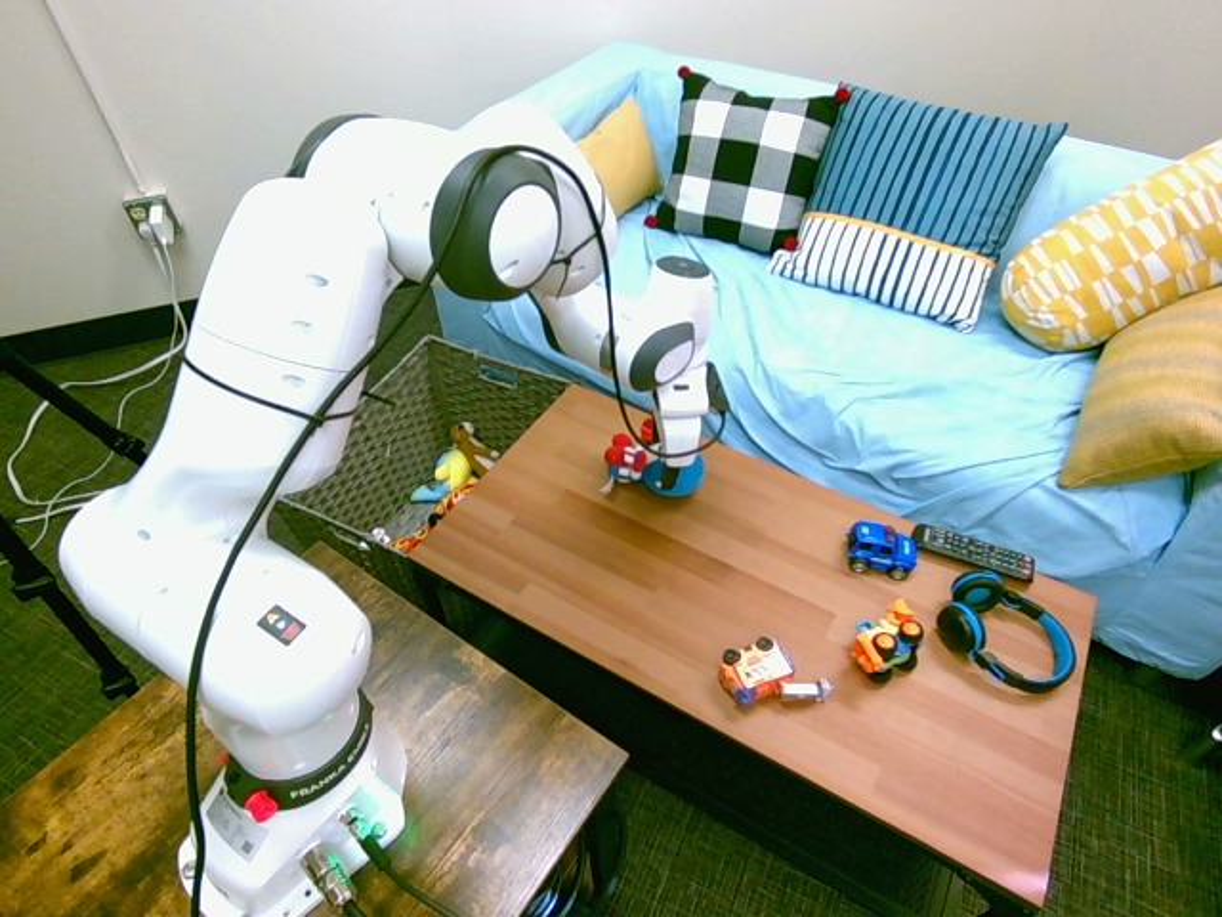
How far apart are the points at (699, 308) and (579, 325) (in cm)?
14.7
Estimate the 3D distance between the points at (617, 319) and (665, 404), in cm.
13.7
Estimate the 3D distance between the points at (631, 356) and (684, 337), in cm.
6.9
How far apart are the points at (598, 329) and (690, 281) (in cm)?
12.1
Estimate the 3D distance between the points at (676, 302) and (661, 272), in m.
0.042
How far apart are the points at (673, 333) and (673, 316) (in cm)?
2.2
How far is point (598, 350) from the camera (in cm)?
89.3
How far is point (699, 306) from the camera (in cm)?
91.0
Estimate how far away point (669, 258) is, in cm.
91.1
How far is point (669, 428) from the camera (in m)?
0.981
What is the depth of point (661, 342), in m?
0.866
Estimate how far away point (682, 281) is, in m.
0.884
